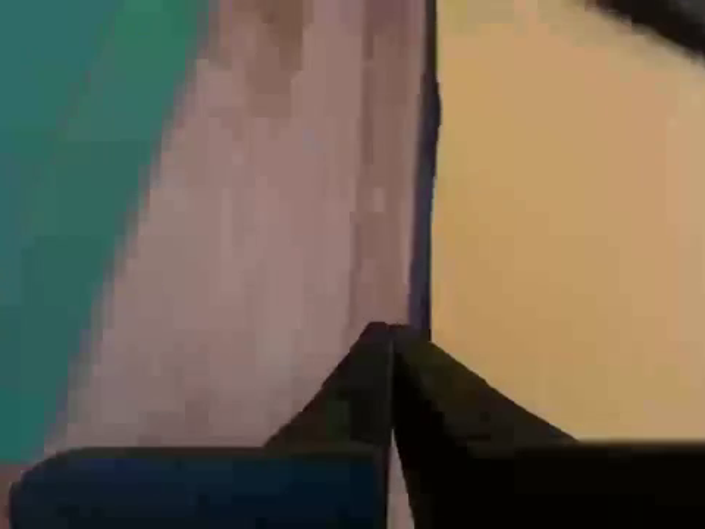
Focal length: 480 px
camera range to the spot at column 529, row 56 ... 8.8 inches
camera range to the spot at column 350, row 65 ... 7.1 inches
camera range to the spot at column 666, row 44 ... 10.8 inches
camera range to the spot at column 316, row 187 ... 6.2 inches
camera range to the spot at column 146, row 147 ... 5.4 inches
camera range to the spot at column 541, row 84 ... 8.7 inches
